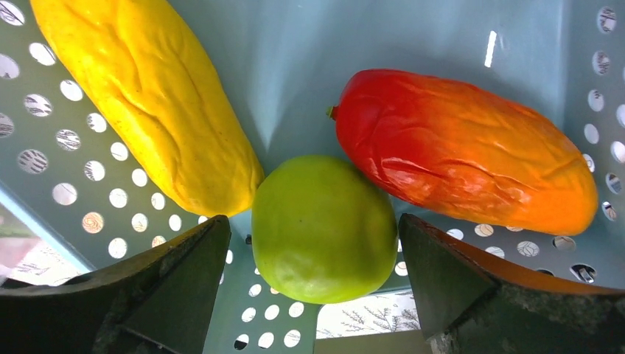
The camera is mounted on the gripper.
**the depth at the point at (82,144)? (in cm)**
12.9

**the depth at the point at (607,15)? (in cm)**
10.7

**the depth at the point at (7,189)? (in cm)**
10.3

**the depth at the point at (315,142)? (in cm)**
17.3

